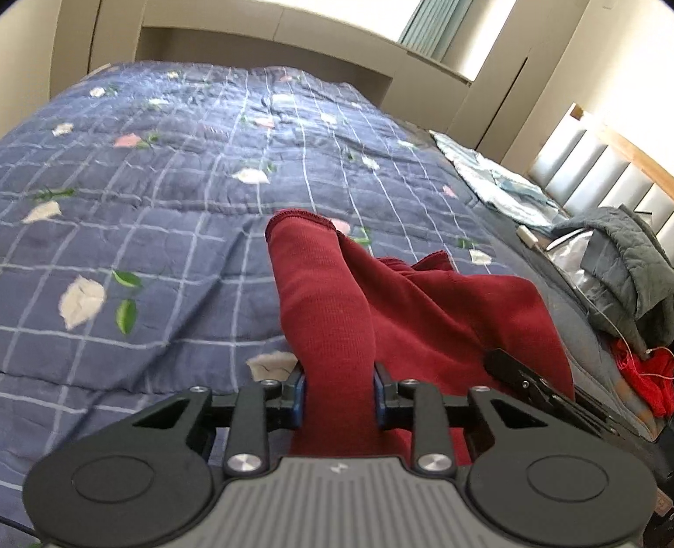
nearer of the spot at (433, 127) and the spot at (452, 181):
the spot at (452, 181)
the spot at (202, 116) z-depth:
55.3 cm
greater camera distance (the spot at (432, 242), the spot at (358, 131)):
the spot at (358, 131)
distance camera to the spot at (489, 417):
7.3 cm
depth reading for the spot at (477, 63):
154.6 cm
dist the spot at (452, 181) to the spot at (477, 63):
134.9 cm
